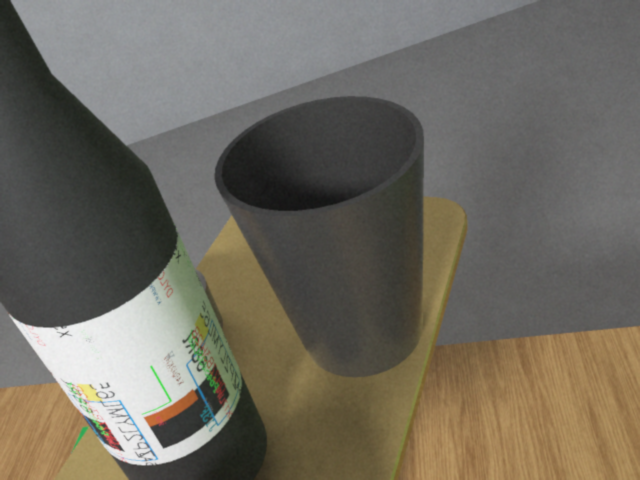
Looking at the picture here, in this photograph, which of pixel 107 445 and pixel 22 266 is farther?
pixel 107 445

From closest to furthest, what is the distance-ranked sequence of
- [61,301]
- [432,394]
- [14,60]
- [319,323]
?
1. [14,60]
2. [61,301]
3. [319,323]
4. [432,394]

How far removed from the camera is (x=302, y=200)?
0.318 metres

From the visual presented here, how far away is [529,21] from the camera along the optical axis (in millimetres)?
2830

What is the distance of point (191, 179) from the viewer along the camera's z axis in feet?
7.961

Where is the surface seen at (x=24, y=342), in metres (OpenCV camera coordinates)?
(-0.851, 0.295, 1.925)

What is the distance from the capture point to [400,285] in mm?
276

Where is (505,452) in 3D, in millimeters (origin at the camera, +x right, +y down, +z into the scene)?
(163, 186, 586)

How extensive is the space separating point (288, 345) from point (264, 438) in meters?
0.056

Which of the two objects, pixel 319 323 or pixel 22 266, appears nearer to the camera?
pixel 22 266

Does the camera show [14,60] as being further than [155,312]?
No

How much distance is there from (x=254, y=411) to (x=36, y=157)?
0.483 feet

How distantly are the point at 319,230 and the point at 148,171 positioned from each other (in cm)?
6.3

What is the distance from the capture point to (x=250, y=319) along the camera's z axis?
354mm

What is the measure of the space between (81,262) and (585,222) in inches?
70.90

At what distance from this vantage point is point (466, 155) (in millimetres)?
2171

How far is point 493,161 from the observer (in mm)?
2114

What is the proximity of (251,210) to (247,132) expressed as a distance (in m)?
0.059

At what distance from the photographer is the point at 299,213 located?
0.772ft

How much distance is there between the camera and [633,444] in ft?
1.858

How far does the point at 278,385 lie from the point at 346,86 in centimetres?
251.6

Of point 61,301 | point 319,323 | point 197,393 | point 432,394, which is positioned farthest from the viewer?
point 432,394

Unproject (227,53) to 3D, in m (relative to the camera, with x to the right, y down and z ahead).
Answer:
(-0.369, -0.744, 2.666)
